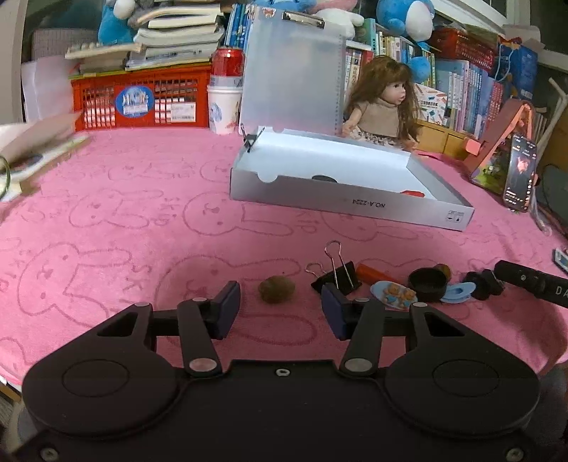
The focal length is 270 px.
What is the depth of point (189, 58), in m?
0.454
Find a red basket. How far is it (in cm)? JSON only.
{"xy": [142, 100], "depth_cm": 50.7}
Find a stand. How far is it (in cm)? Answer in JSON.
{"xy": [495, 140], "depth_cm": 44.4}
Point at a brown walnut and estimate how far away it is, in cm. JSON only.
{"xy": [276, 290], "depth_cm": 16.6}
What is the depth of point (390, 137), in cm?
54.9
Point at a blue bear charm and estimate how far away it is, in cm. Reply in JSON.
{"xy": [393, 296], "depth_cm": 17.3}
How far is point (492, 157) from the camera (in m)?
0.461
